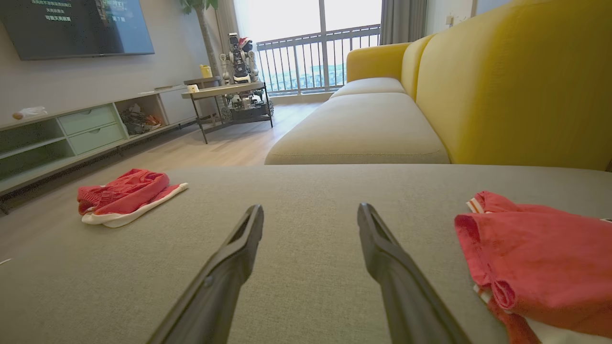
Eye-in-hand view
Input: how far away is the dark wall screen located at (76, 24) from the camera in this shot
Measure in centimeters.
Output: Roughly 189.3 cm
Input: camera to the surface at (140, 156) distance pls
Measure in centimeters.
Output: Roughly 215.1 cm
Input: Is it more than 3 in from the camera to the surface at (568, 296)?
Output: Yes
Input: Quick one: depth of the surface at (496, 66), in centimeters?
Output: Roughly 48.7 cm
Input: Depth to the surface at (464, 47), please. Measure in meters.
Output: Roughly 0.630 m
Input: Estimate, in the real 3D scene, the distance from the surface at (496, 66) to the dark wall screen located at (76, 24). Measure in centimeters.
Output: Roughly 300.8 cm
